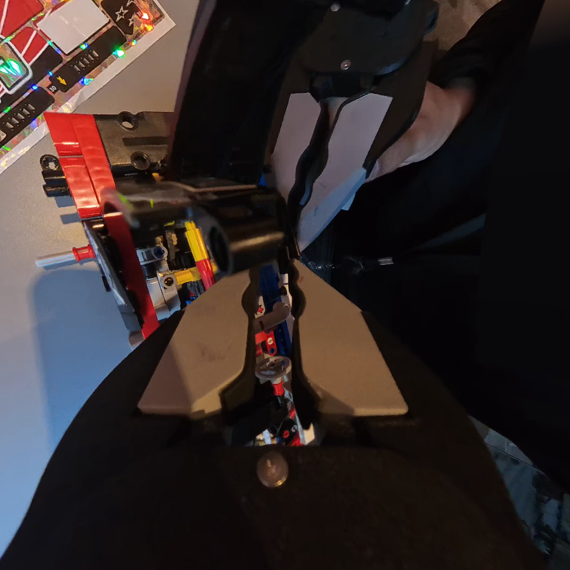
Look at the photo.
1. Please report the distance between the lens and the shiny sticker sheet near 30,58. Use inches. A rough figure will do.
Relative to the camera, the shiny sticker sheet near 30,58 sits at a depth of 5 inches.
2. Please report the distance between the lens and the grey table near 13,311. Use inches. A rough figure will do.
Relative to the camera, the grey table near 13,311 sits at a depth of 5 inches.
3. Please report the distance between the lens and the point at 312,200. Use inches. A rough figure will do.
Relative to the camera, the point at 312,200 sits at a depth of 6 inches.
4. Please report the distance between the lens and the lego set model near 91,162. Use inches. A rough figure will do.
Relative to the camera, the lego set model near 91,162 sits at a depth of 4 inches.
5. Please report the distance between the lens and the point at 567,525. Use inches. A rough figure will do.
Relative to the camera, the point at 567,525 sits at a depth of 96 inches.
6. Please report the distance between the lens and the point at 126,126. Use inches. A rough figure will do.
Relative to the camera, the point at 126,126 sits at a depth of 4 inches.
